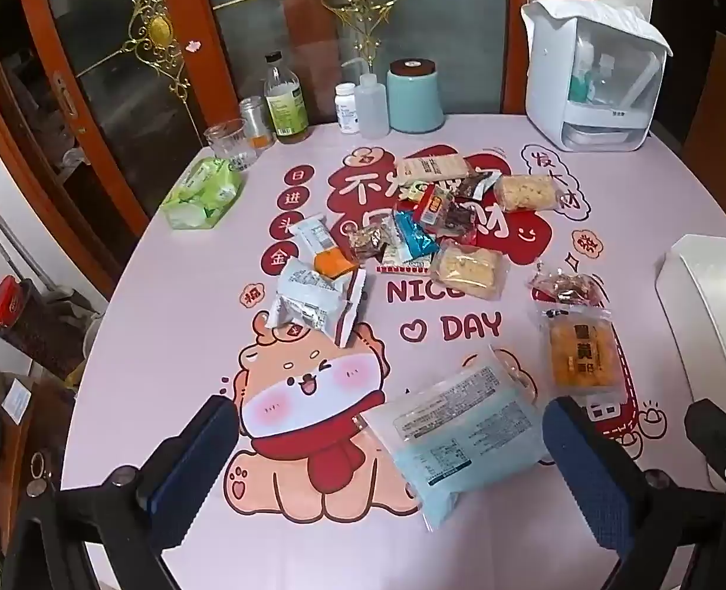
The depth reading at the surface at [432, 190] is forty-nine centimetres.
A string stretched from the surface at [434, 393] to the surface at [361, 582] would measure twenty centimetres.
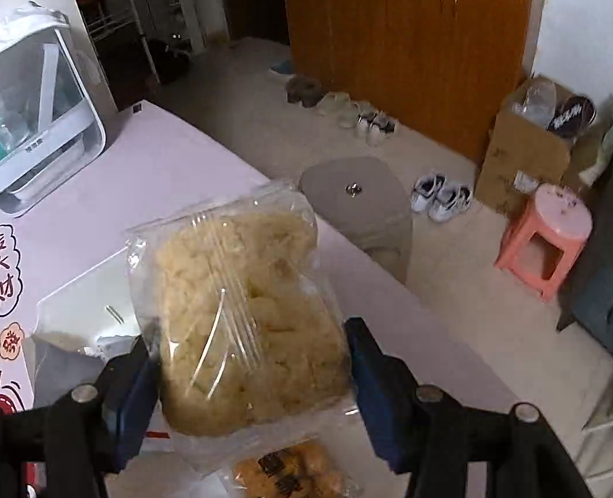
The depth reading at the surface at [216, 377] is nine centimetres.
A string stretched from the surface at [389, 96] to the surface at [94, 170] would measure one hundred fifty-eight centimetres.
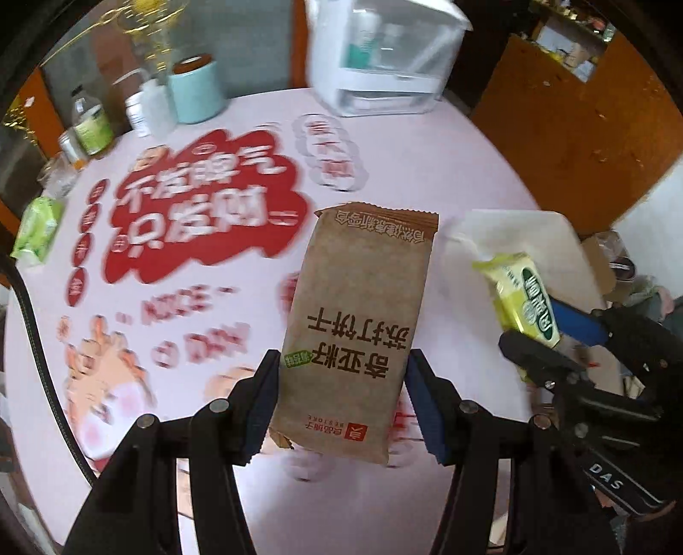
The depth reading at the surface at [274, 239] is thirty-one centimetres.
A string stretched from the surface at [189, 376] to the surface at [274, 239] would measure nineteen centimetres.
